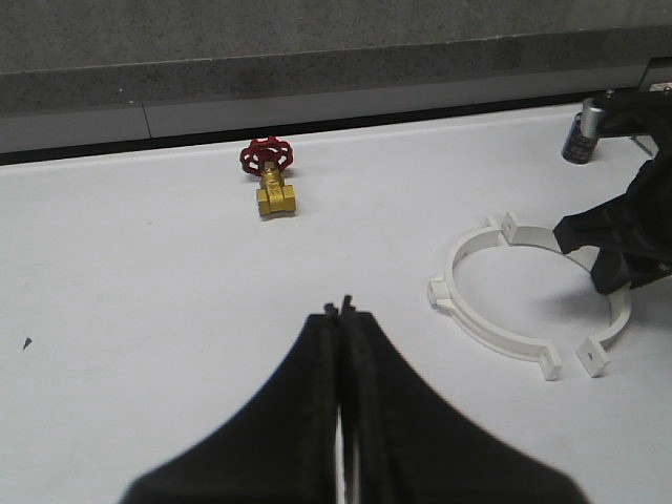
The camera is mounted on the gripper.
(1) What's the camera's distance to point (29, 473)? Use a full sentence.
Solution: In camera coordinates, point (29, 473) has a depth of 0.310 m.
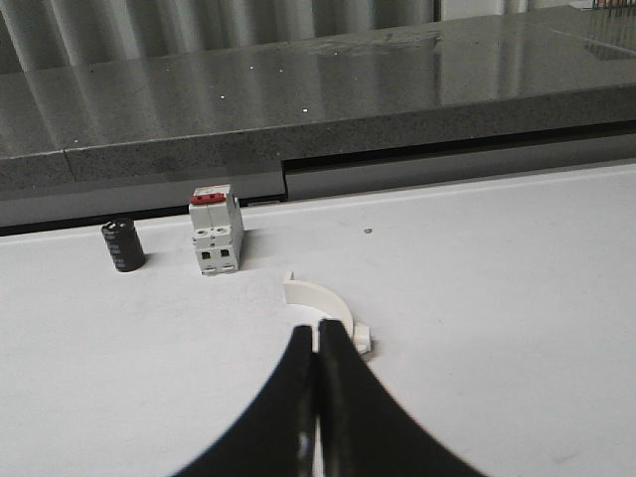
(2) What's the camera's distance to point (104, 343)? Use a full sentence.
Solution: In camera coordinates, point (104, 343) has a depth of 0.395 m.
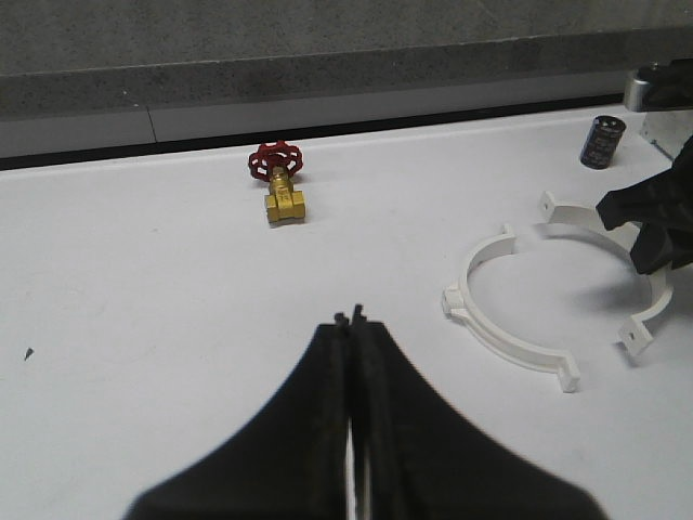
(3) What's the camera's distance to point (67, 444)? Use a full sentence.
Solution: In camera coordinates, point (67, 444) has a depth of 0.330 m.
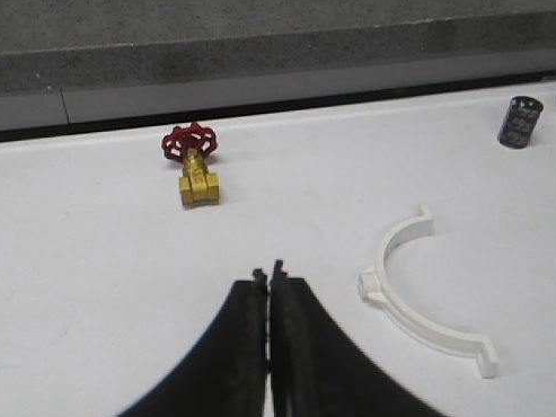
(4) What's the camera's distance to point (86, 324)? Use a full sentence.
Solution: In camera coordinates, point (86, 324) has a depth of 0.398 m.
